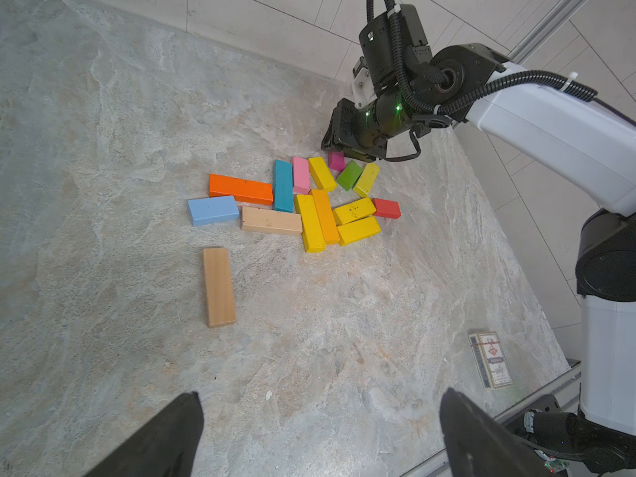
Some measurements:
- front-most of the point at (623, 291), the point at (392, 450): The point at (623, 291)
- the point at (452, 222) distance from lens: 0.595 m
- the point at (127, 105) distance from viewpoint: 0.365 m
- the point at (283, 367) depth estimate: 0.311 m
